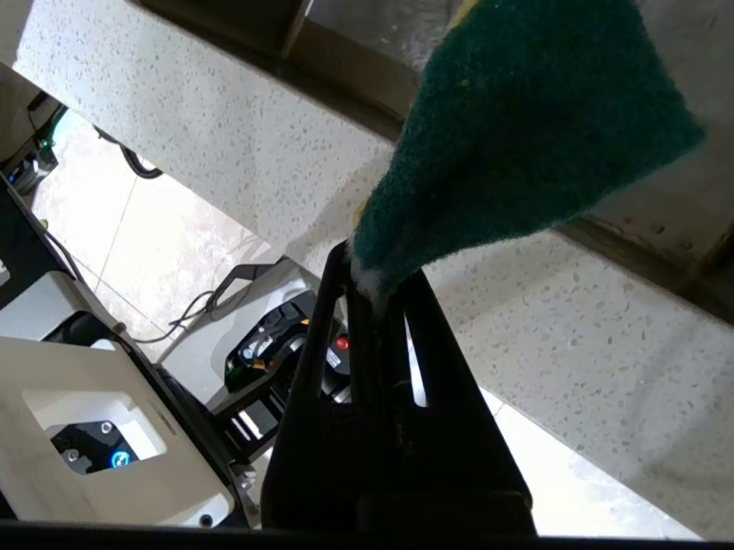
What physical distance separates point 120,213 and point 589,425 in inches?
60.17

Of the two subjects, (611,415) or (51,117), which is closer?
(611,415)

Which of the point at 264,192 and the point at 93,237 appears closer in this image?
the point at 264,192

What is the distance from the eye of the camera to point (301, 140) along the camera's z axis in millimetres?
326

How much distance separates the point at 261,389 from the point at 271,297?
209 millimetres

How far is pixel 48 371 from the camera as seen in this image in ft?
0.983

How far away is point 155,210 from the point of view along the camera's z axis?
4.721 ft

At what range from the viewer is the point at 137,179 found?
145.8 centimetres

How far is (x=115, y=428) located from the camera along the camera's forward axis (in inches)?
17.09

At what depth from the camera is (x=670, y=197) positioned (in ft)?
1.466

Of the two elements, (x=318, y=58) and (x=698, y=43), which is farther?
(x=318, y=58)

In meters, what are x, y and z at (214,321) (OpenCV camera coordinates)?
(-0.375, 0.115, 1.175)

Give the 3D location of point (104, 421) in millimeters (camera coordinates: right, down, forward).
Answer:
(-243, 135, 433)

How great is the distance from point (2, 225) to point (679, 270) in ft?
2.100

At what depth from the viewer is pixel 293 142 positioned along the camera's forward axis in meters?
0.328

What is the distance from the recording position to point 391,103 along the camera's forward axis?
51.9 cm

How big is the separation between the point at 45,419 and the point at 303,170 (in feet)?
0.771

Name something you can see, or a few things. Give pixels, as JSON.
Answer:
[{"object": "sponge", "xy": [521, 131]}]
